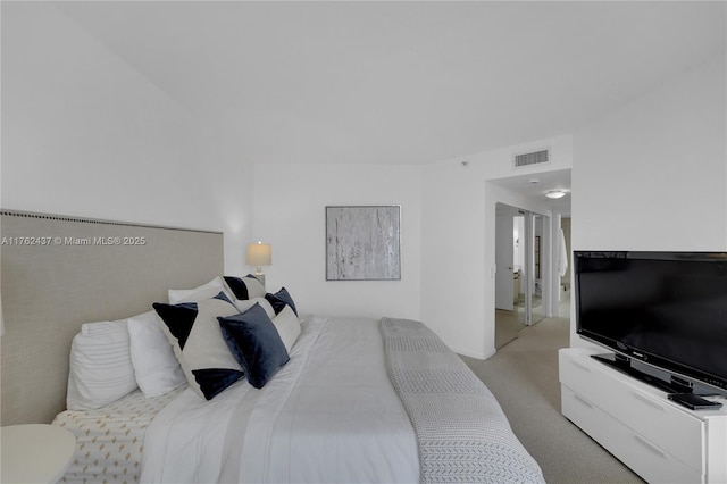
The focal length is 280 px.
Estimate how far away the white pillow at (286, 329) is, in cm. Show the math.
Edges: (285, 305), (288, 353)
Physical size ≈ 34.6 cm
Size in the image = √((288 − 285)² + (353 − 305)²) = 48 px
Distance from the camera = focal length × physical size / size in the image = 280 × 34.6 / 48 = 201.8 cm
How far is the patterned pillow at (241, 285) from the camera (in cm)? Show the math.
Edges: (227, 288), (264, 286)
Physical size ≈ 32.4 cm
Size in the image = √((264 − 227)² + (288 − 286)²) = 37 px
Distance from the camera = focal length × physical size / size in the image = 280 × 32.4 / 37 = 245.2 cm
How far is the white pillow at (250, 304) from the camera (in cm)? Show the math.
Edges: (234, 303), (274, 311)
Physical size ≈ 29.7 cm
Size in the image = √((274 − 234)² + (311 − 303)²) = 41 px
Distance from the camera = focal length × physical size / size in the image = 280 × 29.7 / 41 = 202.8 cm
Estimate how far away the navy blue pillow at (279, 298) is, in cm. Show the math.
Edges: (264, 296), (298, 313)
Physical size ≈ 31.7 cm
Size in the image = √((298 − 264)² + (313 − 296)²) = 38 px
Distance from the camera = focal length × physical size / size in the image = 280 × 31.7 / 38 = 233.6 cm
